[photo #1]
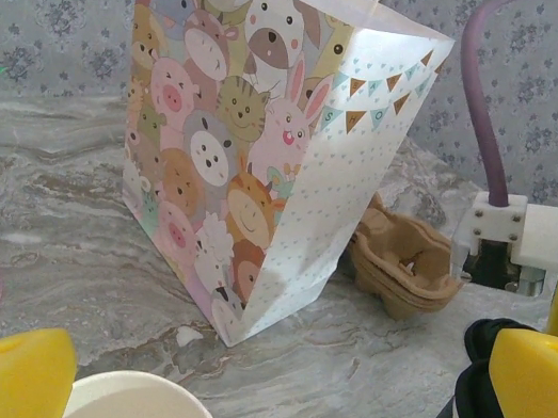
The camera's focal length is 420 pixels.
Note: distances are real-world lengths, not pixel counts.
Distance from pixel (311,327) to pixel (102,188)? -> 270 millimetres
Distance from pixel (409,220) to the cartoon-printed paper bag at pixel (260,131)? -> 261 millimetres
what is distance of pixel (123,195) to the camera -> 450 millimetres
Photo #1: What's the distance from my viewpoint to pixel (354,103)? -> 240 millimetres
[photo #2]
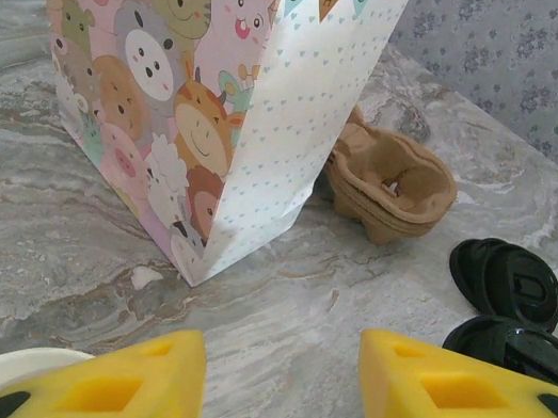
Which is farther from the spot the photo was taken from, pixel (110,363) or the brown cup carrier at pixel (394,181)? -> the brown cup carrier at pixel (394,181)
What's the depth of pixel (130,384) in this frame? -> 70 millimetres
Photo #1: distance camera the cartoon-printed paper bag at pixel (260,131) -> 267 millimetres
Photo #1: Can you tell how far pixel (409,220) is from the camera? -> 467 millimetres
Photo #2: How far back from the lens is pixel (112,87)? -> 290 millimetres
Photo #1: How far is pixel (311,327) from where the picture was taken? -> 397 millimetres
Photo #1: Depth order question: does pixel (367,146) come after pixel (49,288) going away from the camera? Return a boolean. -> false
